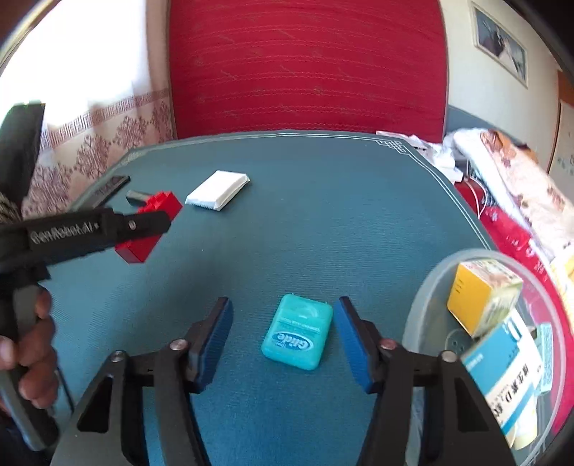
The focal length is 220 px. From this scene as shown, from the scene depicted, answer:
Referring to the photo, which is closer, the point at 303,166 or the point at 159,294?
the point at 159,294

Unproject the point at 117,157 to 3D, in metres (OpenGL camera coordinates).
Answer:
(-0.557, 0.295, -0.550)

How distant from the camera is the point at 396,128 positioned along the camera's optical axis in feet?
3.479

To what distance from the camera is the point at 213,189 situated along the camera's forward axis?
252 millimetres

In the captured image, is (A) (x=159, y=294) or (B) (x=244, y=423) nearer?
(B) (x=244, y=423)

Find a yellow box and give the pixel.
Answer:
(480, 297)

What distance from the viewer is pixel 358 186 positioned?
28.4cm

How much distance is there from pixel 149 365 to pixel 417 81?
1.569m

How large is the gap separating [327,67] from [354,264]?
1161mm

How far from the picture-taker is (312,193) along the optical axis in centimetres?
26.9

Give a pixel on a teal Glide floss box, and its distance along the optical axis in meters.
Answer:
(297, 331), 0.128 meters

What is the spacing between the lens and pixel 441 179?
315 millimetres

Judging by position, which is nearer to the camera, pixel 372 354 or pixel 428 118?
pixel 372 354

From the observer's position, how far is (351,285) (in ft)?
0.562

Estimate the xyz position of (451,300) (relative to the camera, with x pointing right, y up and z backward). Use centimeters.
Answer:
(13.9, -4.6, -13.7)

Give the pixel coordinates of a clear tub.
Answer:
(423,304)

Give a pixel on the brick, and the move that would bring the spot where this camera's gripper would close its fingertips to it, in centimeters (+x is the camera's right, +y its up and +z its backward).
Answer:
(140, 248), offset (-10.2, 3.4, -0.4)

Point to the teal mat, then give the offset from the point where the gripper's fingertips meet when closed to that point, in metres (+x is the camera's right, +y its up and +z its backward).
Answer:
(323, 215), offset (0.044, 0.068, -0.107)

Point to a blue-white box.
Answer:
(509, 376)

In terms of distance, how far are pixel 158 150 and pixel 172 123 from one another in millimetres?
715

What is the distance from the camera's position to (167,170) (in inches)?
13.70

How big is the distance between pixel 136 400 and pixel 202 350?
36 millimetres

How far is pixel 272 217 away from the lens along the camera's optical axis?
0.236 m
